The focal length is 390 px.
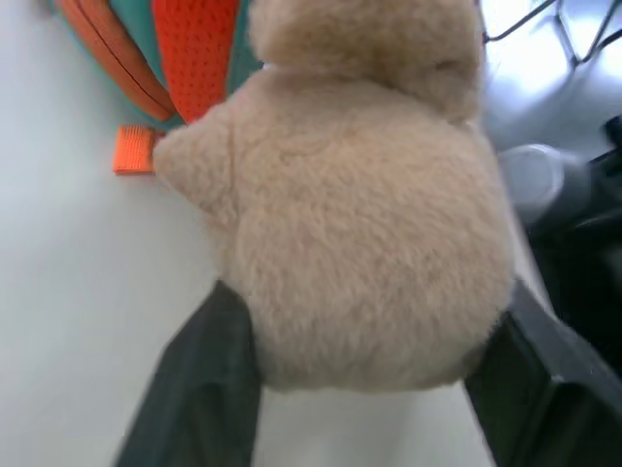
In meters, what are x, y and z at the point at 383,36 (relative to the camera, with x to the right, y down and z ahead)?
(0.012, -0.034, 0.065)

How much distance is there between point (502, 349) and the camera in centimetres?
6.5

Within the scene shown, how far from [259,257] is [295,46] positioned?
3.8cm

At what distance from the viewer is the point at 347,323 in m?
0.06

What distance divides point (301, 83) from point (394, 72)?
0.02 metres

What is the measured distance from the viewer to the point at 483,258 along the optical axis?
0.07 meters

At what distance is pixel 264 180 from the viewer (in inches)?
2.75

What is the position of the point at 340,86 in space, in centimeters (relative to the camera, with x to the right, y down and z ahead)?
(0.6, -2.9, 7.4)

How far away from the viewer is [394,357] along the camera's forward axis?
0.07m

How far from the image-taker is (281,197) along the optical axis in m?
0.07

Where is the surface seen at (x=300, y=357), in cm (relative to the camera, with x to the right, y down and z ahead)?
(-0.2, 2.1, 6.5)

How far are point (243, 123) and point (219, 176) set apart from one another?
0.01 metres

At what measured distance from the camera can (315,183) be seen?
67 mm

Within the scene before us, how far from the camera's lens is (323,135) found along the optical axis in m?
0.07

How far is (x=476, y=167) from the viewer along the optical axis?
0.07 meters

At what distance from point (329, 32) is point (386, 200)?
3.0 cm

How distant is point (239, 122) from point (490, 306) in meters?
0.06
